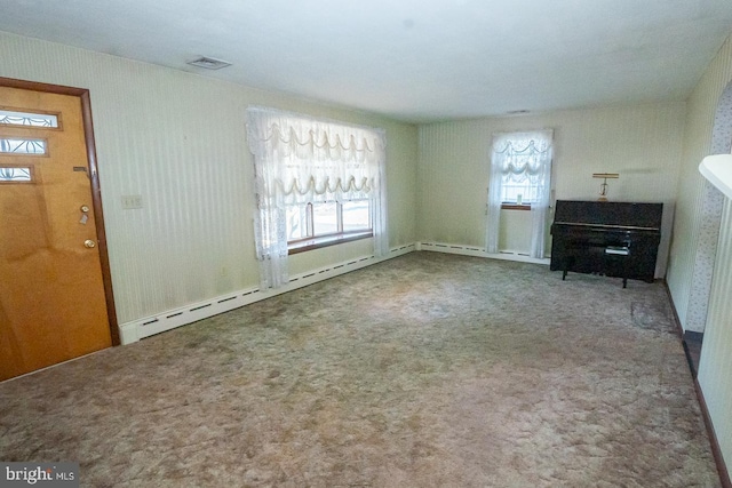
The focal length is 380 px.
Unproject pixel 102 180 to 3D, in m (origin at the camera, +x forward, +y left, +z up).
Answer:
(2.93, 2.03, 0.49)

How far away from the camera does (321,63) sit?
10.1 feet

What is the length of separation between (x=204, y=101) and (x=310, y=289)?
91.8 inches

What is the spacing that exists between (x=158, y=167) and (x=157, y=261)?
809 mm

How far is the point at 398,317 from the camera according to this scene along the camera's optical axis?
12.1 ft

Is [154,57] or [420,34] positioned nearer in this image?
[420,34]

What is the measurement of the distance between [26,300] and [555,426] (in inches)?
137

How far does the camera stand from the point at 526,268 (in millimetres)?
5602

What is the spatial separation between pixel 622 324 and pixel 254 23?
3807 millimetres

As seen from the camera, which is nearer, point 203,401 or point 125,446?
point 125,446

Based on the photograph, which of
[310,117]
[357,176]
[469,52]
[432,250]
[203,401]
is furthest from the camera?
[432,250]

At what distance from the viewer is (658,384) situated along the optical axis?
244cm

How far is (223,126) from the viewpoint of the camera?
3.73 metres

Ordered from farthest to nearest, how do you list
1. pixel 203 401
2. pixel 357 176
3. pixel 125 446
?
1. pixel 357 176
2. pixel 203 401
3. pixel 125 446

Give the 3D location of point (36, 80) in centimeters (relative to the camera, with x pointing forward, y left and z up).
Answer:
(258, 223, 110)

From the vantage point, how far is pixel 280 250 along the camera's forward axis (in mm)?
4312

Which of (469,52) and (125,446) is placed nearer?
(125,446)

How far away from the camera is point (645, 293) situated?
4.35 meters

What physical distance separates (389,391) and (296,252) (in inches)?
102

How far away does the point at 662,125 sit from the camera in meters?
4.81

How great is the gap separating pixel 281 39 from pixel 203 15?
0.53 meters

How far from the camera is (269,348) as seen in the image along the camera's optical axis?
305 cm

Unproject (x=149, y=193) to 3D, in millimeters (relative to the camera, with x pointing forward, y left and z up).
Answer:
(3219, 1829, 425)
